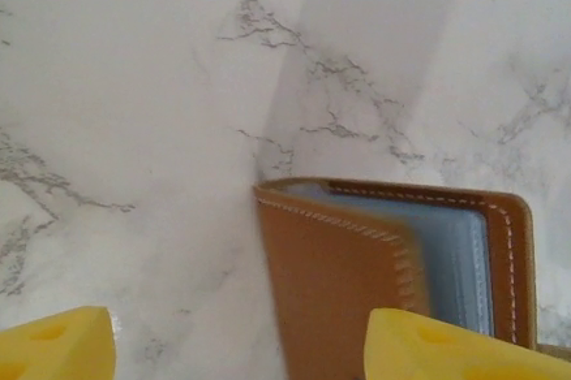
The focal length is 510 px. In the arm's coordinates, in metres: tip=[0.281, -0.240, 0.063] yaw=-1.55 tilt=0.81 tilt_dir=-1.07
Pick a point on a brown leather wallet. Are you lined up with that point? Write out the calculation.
Brown leather wallet: pixel (346, 259)
Where the gripper would land if lowered straight down: (105, 263)
Offset right in the image ≈ 0.044 m
Offset up in the image ≈ 0.002 m
Image right, in the arm's axes = (cos(yaw), sin(yaw)) = (cos(-1.55), sin(-1.55)) = (0.021, -1.000)
Image up, in the arm's axes = (-sin(yaw), cos(yaw)) = (1.000, 0.021)
Move = offset right × image right + offset up × image up = 0.044 × (0.021, -1.000) + 0.002 × (1.000, 0.021) = (0.003, -0.044) m
New position = tip + move = (0.281, -0.240) + (0.003, -0.044) = (0.284, -0.284) m
Length of the move = √(0.003² + (-0.044)²) = 0.044 m
Lined up (within 0.02 m)? 0.044 ≥ 0.02, so no
